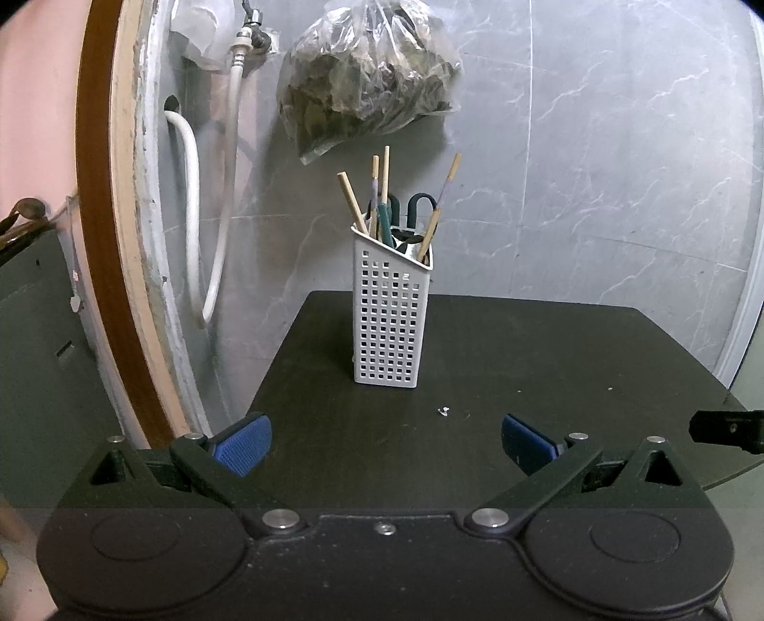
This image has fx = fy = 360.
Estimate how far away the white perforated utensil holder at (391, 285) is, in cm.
35.5
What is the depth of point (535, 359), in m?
0.463
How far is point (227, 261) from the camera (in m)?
0.622
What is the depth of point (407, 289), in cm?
34.1
